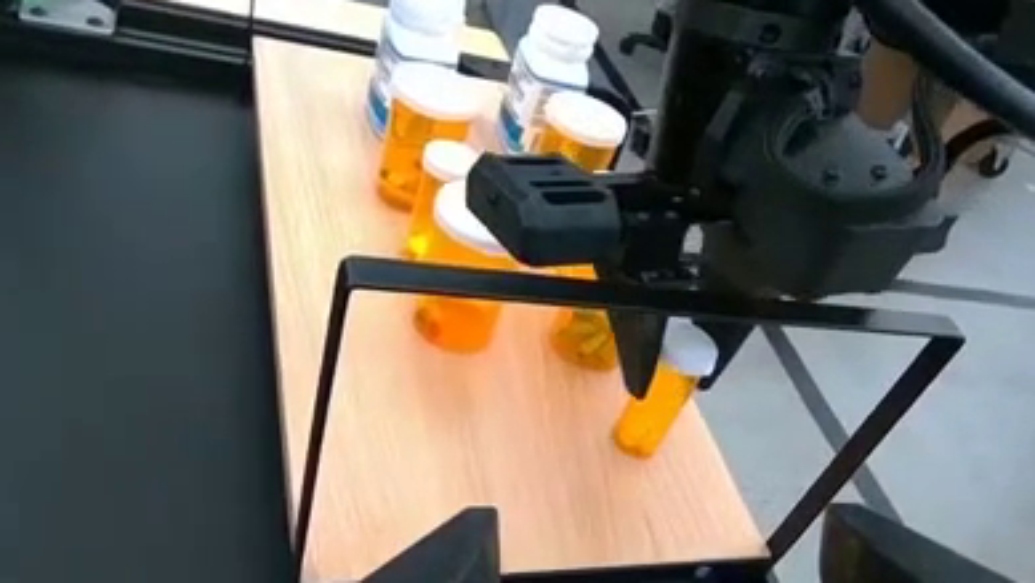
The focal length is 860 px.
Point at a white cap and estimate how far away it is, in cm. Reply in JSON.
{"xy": [576, 110], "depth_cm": 46.3}
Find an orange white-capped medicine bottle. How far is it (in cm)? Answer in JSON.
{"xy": [687, 363], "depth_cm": 35.5}
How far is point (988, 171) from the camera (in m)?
3.58
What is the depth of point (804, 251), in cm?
26.4
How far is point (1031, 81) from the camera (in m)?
0.25
